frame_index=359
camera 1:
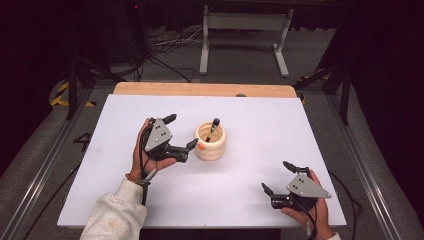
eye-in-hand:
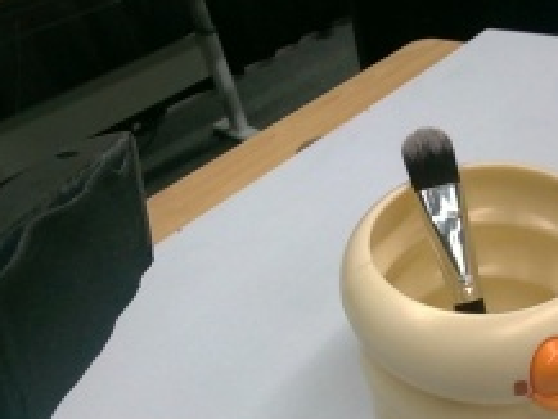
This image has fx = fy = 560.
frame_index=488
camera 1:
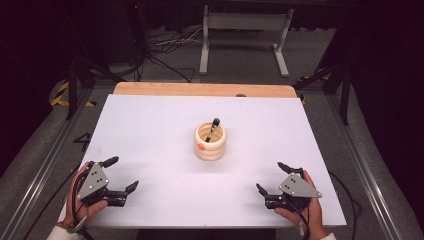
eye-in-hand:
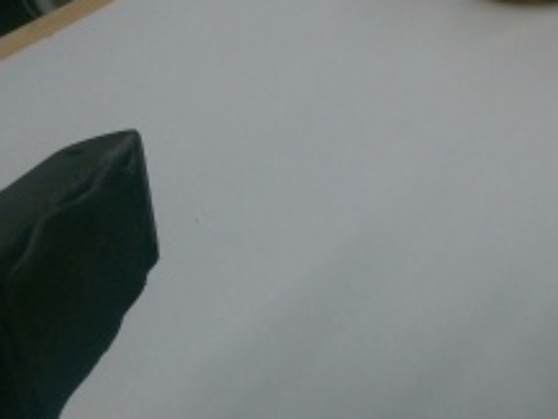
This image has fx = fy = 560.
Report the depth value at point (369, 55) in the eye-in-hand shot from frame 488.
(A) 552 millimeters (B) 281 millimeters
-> B
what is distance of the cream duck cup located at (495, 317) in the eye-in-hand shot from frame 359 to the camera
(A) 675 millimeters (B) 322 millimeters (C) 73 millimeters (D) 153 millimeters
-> D
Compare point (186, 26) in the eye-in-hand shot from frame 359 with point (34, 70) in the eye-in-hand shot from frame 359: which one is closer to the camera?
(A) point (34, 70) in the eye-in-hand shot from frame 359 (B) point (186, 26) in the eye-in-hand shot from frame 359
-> A
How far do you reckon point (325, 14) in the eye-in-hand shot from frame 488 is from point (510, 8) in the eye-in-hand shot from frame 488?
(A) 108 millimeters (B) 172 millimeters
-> A
